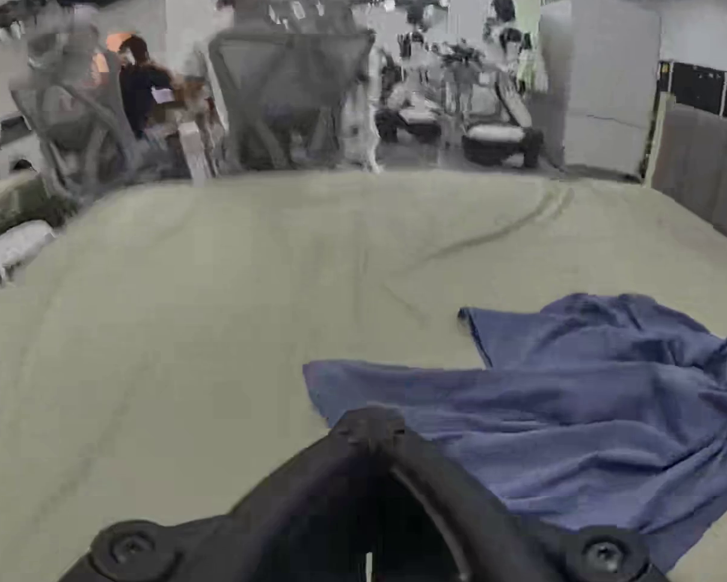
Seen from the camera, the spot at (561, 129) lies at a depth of 101 inches.
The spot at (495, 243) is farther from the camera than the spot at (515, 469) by 13 inches.
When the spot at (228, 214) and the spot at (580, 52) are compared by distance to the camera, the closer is the spot at (228, 214).
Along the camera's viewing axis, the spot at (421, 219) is 26 inches out.
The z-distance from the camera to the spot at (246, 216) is 28 inches.
